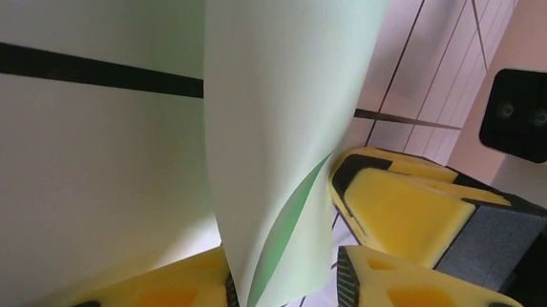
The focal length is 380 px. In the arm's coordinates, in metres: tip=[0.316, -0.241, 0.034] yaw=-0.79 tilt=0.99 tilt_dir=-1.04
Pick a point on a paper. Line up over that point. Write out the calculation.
Paper: pixel (290, 84)
Going straight down, the gripper lands at: (272, 248)
Gap right in the image ≈ 0.018 m
Gap up in the image ≈ 0.038 m
Image right, in the arm's axes = (cos(yaw), sin(yaw)) = (cos(-0.79), sin(-0.79)) = (0.704, -0.710)
Image up, in the arm's axes = (-sin(yaw), cos(yaw)) = (0.710, 0.704)
Move = gap right * image right + gap up * image up = 0.018 * (0.704, -0.710) + 0.038 * (0.710, 0.704) = (0.040, 0.014) m
New position = tip + move = (0.316, -0.241) + (0.040, 0.014) = (0.356, -0.227) m
Length of the move = sqrt(0.040^2 + 0.014^2) = 0.042 m
Lined up already (within 0.02 m)? 0.042 >= 0.02, so no
